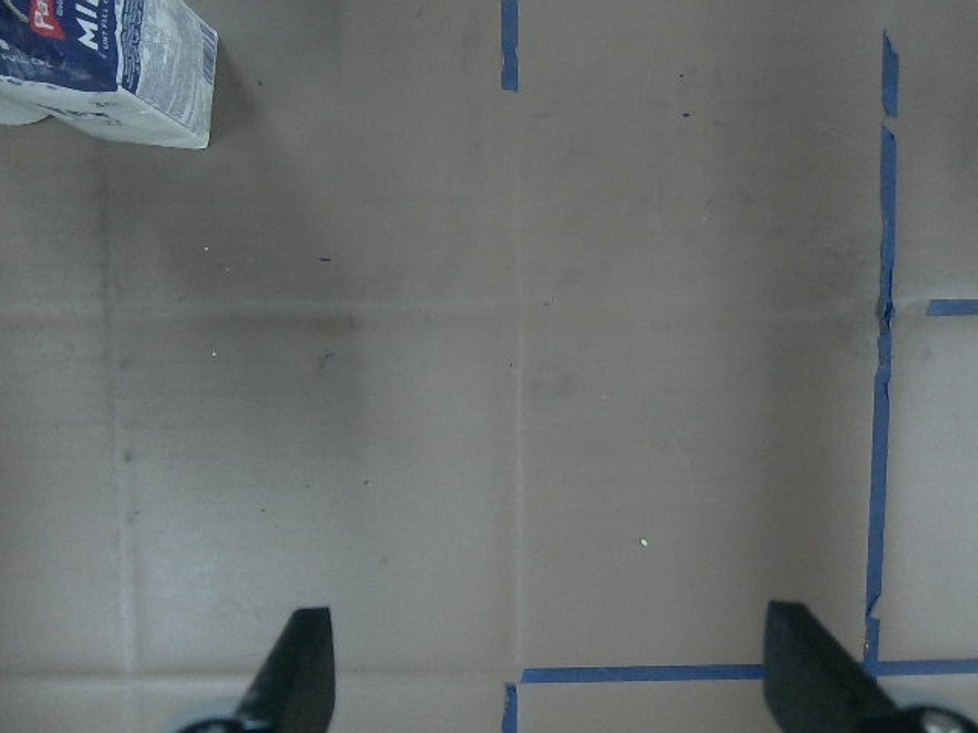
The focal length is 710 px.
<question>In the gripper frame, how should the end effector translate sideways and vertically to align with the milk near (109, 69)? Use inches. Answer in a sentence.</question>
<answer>To center the milk near (109, 69) on the tool axis, the gripper moves 7.2 inches left and 6.9 inches up.</answer>
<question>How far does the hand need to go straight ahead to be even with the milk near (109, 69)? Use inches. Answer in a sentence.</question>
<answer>Ignoring sideways offset, the milk near (109, 69) is ahead of the fingertips along the approach axis by 6.7 inches.</answer>
